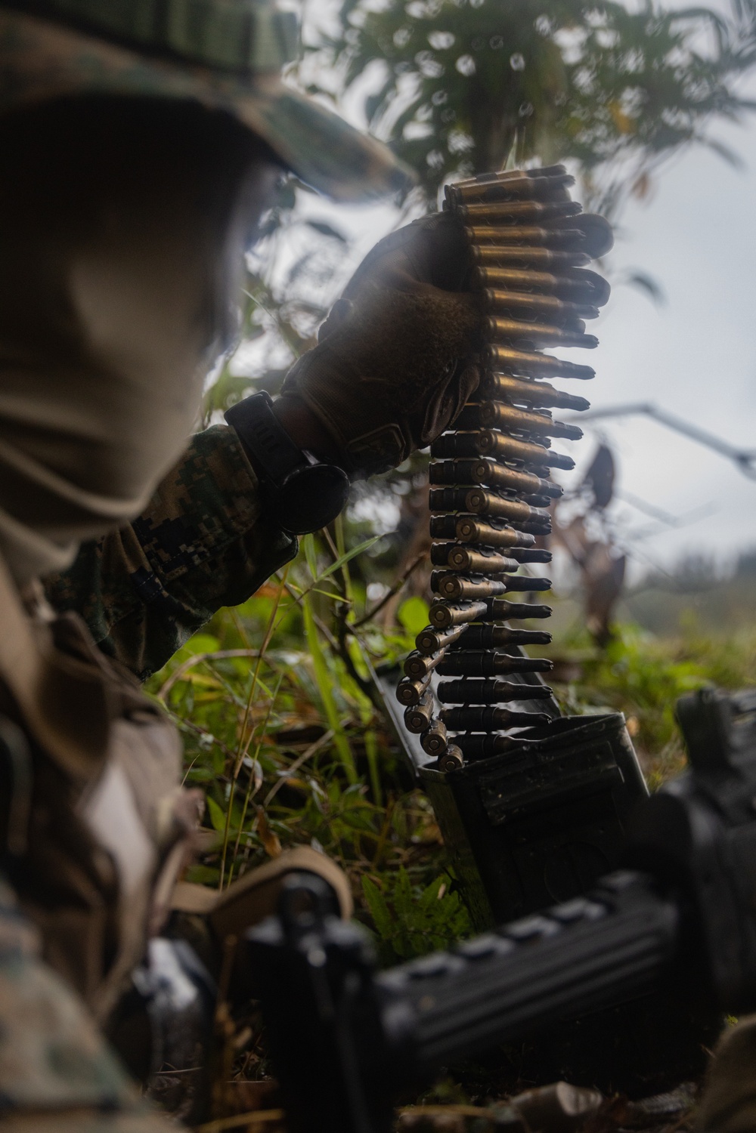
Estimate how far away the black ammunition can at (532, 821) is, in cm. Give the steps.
Opposite edges: (447, 851), (643, 780)
Physical size ≈ 9.8 cm
Size in the image = √((643 - 447)² + (851 - 780)²) = 208 px
Focal length ≈ 1450 px
Distance = focal length × physical size / size in the image = 1450 × 9.8 / 208 = 68.3 cm
